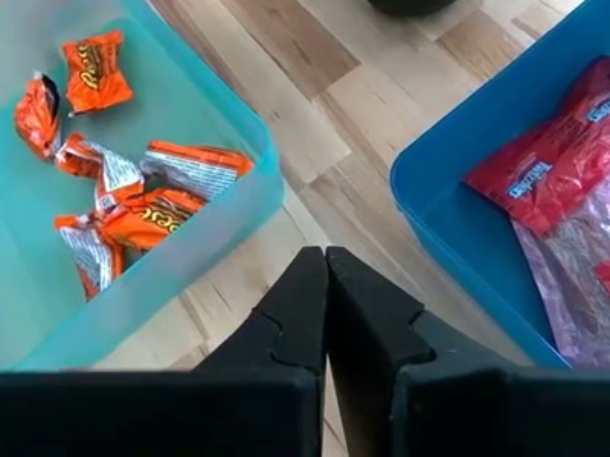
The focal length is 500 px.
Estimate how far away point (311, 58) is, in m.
0.344
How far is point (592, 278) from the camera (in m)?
0.232
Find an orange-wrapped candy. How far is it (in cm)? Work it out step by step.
Pixel: (98, 89)
Opposite edges: (70, 76), (120, 68)
Span in the image = √((120 - 70)² + (76 - 68)²) = 51 px
True span ≈ 3.6 cm
Distance from the camera = focal length × true span / span in the image = 500 × 3.6 / 51 = 35.3 cm
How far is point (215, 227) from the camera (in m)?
0.267
